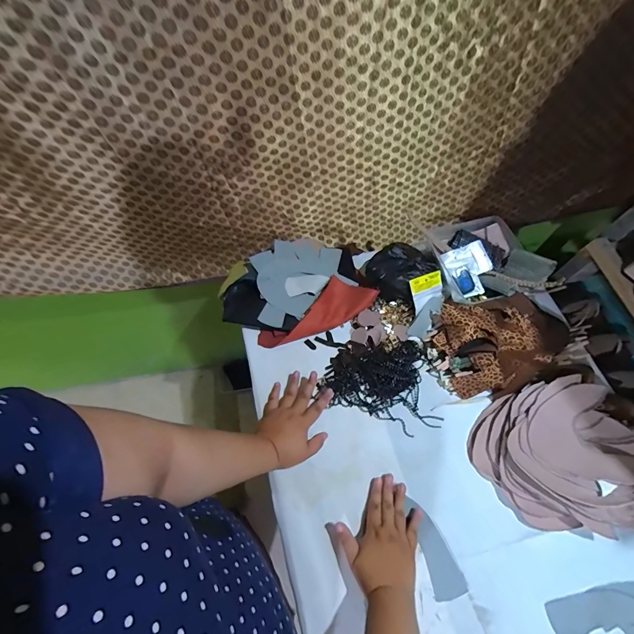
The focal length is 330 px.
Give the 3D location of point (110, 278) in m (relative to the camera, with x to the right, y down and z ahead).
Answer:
(-0.486, -0.090, 0.782)

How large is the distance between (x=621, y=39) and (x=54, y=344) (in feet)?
5.01

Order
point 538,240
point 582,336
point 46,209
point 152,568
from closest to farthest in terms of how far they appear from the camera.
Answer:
1. point 152,568
2. point 46,209
3. point 582,336
4. point 538,240

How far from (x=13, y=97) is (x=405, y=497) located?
2.650 ft

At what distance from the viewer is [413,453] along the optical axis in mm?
604

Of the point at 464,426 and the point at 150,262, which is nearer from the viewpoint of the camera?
the point at 464,426

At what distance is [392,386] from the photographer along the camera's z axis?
25.09 inches

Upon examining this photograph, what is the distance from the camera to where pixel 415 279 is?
2.228 feet

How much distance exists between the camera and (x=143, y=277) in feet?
2.65

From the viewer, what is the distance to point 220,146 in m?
0.55

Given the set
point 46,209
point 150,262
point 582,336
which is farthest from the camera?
point 150,262

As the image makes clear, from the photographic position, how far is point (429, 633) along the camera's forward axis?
496 millimetres

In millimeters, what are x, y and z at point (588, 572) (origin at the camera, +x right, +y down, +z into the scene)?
(433, 407, 529)

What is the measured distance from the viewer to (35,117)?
0.45m

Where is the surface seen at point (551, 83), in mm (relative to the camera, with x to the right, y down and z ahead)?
(412, -410, 583)

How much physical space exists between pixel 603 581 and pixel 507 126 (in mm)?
802

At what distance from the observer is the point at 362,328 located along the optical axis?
0.70 metres

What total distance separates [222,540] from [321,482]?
0.23 meters

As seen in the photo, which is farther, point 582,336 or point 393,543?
point 582,336

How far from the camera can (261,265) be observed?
0.73 meters

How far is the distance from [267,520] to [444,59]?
1.36 meters

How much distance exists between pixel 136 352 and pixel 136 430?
1.01 meters

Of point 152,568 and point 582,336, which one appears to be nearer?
point 152,568
